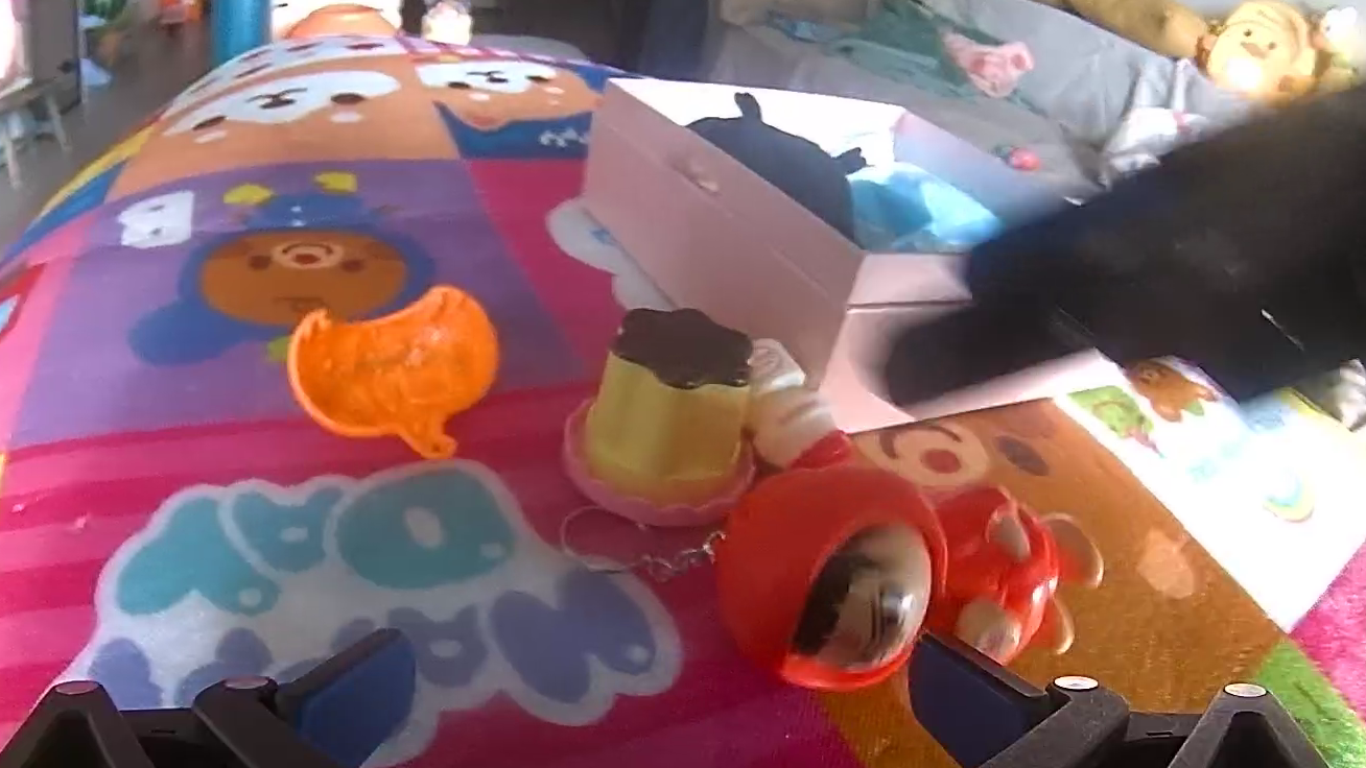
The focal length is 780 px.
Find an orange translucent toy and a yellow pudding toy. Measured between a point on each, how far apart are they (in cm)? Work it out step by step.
Orange translucent toy: pixel (390, 367), depth ≈ 20.7 cm
Yellow pudding toy: pixel (664, 416), depth ≈ 19.5 cm
Offset in the image plane ≈ 7.7 cm
Depth offset = 20.7 − 19.5 = 1.2 cm
Distance = √(offset in the image plane² + depth offset²) = √(7.7² + 1.2²) = 7.8 cm
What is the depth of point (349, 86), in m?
0.433
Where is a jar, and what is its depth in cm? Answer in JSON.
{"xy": [448, 4], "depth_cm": 110.1}
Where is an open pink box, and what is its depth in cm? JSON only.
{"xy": [730, 226], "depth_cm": 26.7}
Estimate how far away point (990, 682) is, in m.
0.105
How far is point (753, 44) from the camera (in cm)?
169.4
